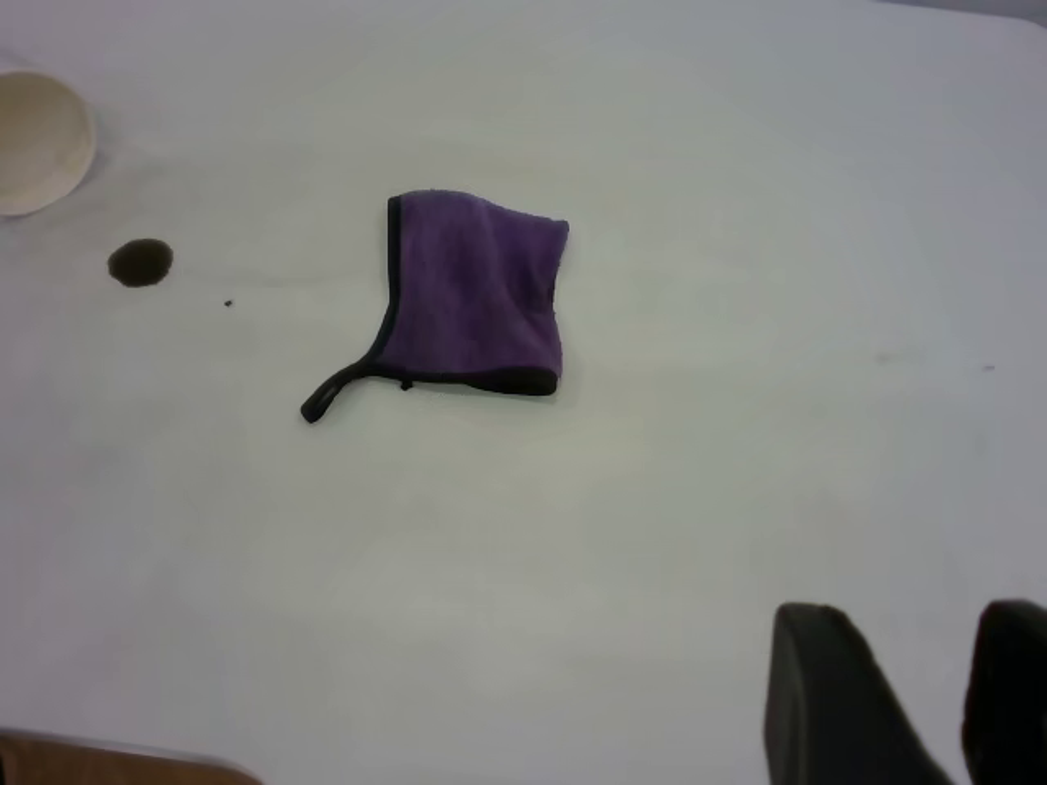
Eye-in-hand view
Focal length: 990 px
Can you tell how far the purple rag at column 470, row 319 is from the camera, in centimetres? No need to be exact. The camera is 56 cm from the purple rag at column 470, row 319.
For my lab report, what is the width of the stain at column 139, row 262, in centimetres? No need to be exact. Best guess: 4 cm.
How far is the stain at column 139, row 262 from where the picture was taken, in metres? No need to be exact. Depth: 0.59 m.
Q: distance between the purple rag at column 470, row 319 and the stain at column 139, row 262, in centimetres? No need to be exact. 20 cm
